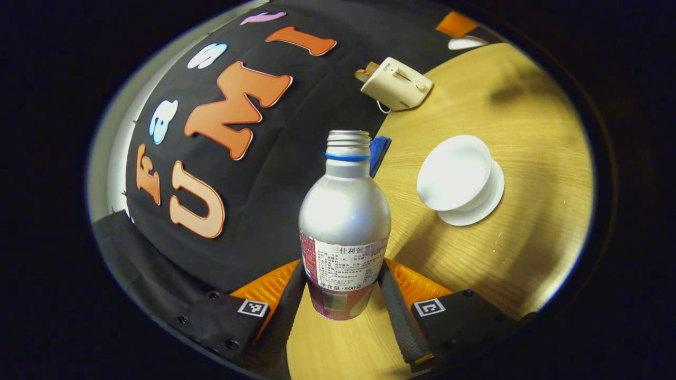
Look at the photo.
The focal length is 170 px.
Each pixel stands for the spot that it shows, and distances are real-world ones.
Kindly provide the distance between point [442, 269] and point [311, 153].
Answer:
About 52.8 centimeters.
Kindly provide the distance between point [419, 303] and point [231, 262].
Answer:
About 76.8 centimeters.
Kindly provide the distance between point [256, 217] and point [386, 153].
Answer:
About 50.1 centimeters.
What's the depth of point [341, 171] in this frame?
Answer:
About 10.0 centimeters.
Between point [442, 269] and point [311, 153], which is further from where the shot was taken?
Answer:
Point [311, 153].
what depth is point [386, 153] at
Answer:
About 45.4 centimeters.
